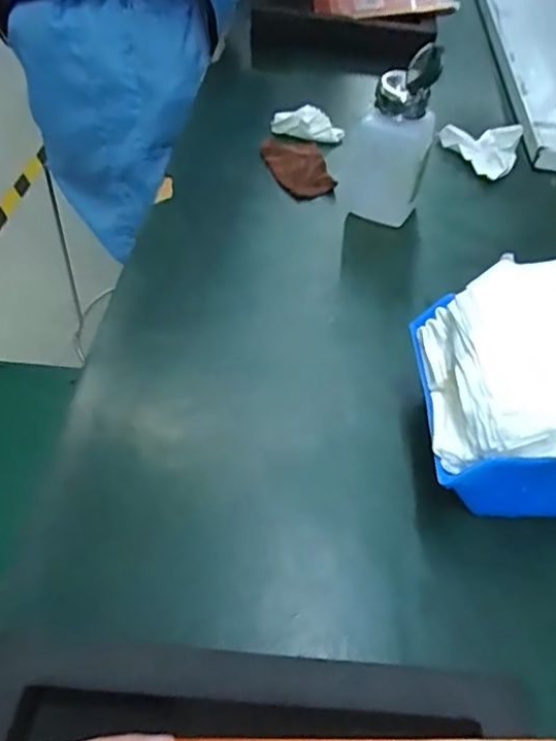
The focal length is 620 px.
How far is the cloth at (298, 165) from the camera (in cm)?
55.5
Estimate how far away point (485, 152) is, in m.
0.580
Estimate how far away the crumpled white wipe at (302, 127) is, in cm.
58.4
